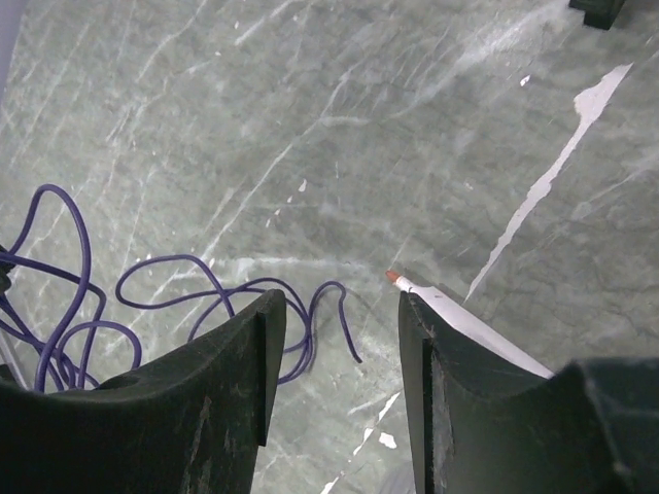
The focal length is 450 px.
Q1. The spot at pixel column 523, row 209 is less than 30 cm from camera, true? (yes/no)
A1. yes

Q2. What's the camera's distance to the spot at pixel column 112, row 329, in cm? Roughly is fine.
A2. approximately 34 cm

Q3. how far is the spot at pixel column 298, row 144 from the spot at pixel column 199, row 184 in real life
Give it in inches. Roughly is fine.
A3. approximately 3 in

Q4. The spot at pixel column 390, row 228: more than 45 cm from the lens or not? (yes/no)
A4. no

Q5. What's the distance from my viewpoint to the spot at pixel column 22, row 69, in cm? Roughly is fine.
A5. approximately 45 cm

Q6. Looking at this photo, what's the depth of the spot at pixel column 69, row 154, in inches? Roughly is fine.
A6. approximately 15 in

